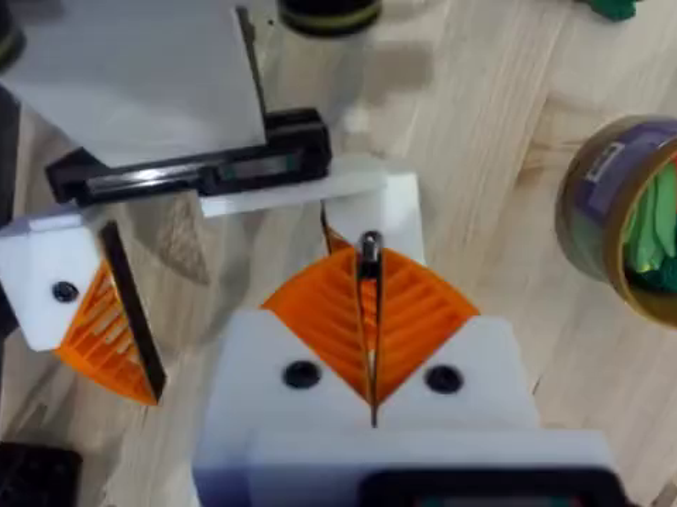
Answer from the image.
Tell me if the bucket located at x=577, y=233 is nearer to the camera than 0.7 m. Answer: yep
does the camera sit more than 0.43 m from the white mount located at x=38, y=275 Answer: nope
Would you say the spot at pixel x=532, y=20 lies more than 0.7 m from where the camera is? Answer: nope
